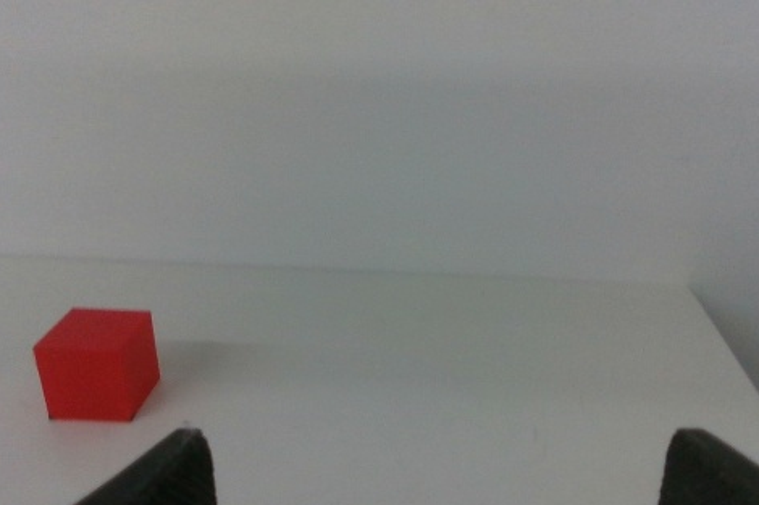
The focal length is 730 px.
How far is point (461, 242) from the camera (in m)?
0.64
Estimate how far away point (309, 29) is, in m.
0.56
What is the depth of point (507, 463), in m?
0.42
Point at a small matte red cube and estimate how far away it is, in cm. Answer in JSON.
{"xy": [96, 365], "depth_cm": 42.3}
